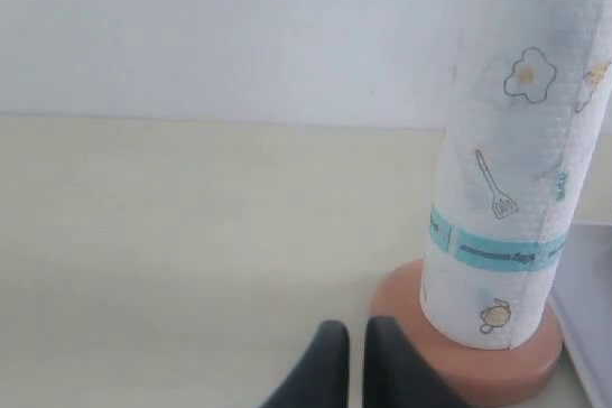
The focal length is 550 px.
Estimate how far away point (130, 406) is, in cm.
32.4
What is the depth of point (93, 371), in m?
0.34
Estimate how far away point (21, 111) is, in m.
0.66
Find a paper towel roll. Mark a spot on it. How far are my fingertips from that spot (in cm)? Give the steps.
Where the fingertips would meet: at (364, 383), depth ≈ 12.0 cm
Paper towel roll: at (539, 54), depth ≈ 22.7 cm
Forward = object depth − fingertip depth = 22.7 − 12.0 = 10.7 cm
Right of the fingertips ≈ 7.3 cm
Down from the fingertips ≈ -10.6 cm
Straight-line distance = √(forward² + right² + down²) = √(10.7² + 7.3² + (-10.6)²) = 16.7 cm
